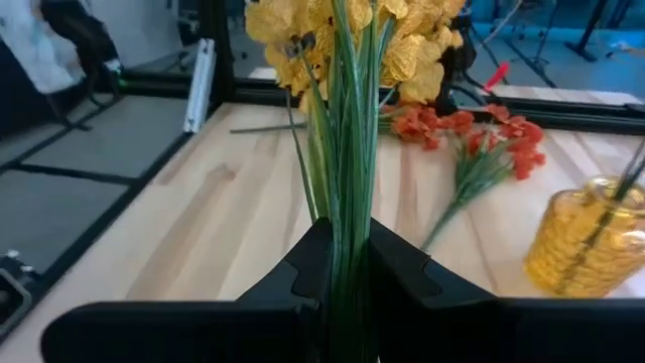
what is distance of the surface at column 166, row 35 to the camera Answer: approximately 298.0 cm
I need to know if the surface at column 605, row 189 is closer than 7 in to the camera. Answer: nope
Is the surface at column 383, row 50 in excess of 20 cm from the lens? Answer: nope
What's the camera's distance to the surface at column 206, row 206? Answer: approximately 36.1 cm
